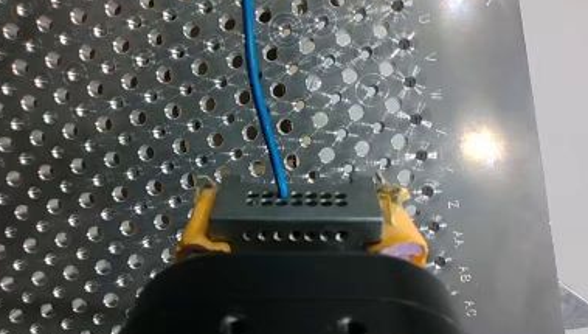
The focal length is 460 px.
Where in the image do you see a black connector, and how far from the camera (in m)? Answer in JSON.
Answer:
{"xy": [292, 216], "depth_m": 0.114}

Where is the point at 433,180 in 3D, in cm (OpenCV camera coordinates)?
(7.7, 0.8, 25.6)

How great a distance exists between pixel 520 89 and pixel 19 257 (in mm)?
299

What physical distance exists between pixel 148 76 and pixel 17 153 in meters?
0.089

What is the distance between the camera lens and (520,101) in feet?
0.819

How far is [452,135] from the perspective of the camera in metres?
0.253

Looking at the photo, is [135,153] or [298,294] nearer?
[298,294]

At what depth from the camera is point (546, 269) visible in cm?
25.5

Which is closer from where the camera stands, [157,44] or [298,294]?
[298,294]

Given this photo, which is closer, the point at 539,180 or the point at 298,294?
the point at 298,294

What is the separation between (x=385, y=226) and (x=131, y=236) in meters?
0.192

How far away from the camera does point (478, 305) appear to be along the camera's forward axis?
0.852ft

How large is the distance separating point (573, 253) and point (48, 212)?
11.77 inches

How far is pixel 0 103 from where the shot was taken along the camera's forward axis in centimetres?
26.6

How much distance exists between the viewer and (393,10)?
0.817 ft

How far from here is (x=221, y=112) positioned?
25.9cm

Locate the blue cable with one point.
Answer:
(256, 86)

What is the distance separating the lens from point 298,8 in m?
0.252

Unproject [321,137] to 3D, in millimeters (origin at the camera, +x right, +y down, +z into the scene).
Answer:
(15, -16, 257)
